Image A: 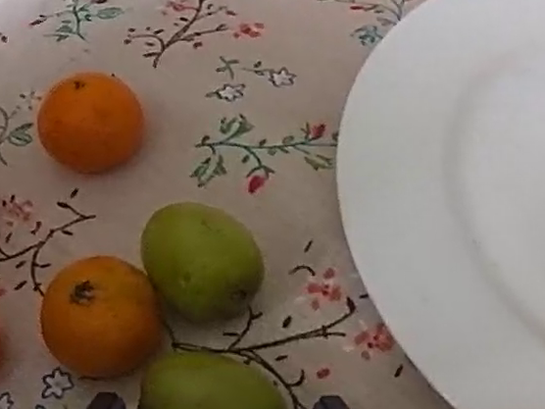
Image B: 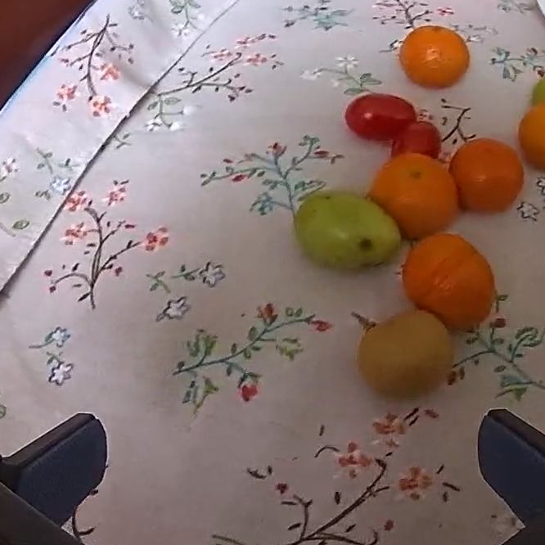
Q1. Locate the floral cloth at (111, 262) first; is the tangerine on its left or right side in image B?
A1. Right

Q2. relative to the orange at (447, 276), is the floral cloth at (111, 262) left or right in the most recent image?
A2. Left

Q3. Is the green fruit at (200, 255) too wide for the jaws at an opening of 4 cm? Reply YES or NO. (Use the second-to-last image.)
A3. NO

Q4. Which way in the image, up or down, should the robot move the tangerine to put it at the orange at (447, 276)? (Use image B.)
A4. Down

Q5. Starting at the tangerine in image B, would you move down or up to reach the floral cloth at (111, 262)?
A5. Down

